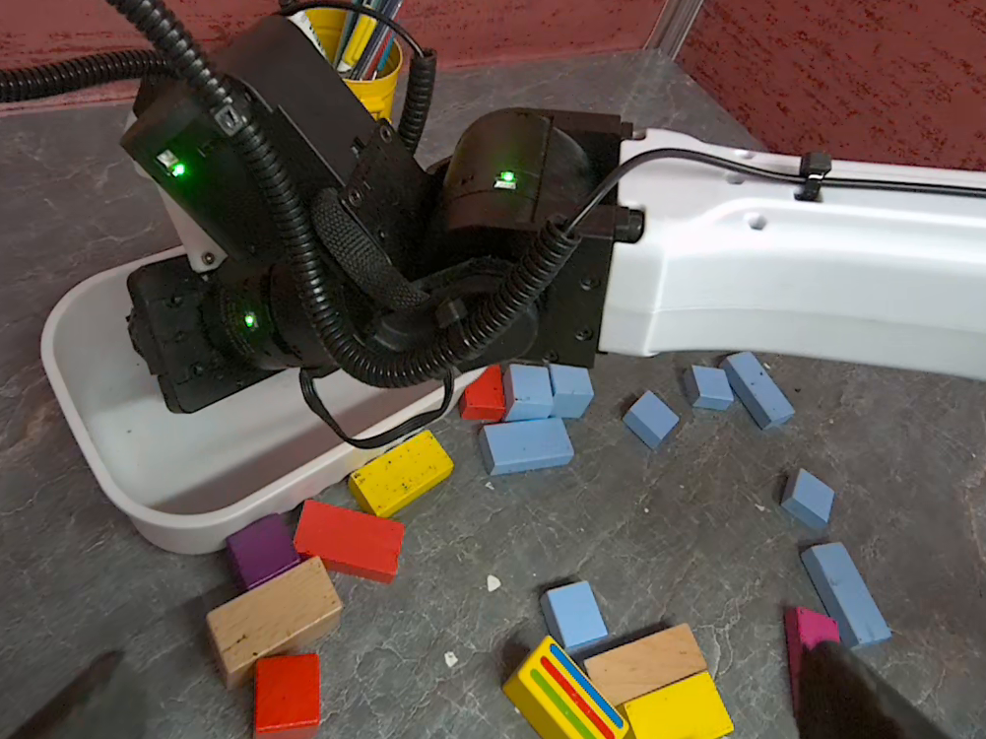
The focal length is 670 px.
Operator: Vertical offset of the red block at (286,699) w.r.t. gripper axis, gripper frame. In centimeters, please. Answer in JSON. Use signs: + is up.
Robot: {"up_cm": -20.6}
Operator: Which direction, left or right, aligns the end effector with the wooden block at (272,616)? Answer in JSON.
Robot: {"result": "left"}
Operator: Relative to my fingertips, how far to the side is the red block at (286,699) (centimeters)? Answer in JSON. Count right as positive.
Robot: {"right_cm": -8.6}
